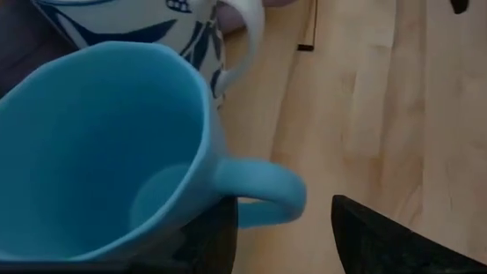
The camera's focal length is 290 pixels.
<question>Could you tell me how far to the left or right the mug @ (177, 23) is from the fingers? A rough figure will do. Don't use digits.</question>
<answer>Five centimetres left.</answer>
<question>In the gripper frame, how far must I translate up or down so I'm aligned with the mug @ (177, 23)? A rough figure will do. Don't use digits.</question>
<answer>Seven centimetres up.</answer>
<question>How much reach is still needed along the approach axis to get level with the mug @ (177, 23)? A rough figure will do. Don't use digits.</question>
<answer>Five centimetres.</answer>
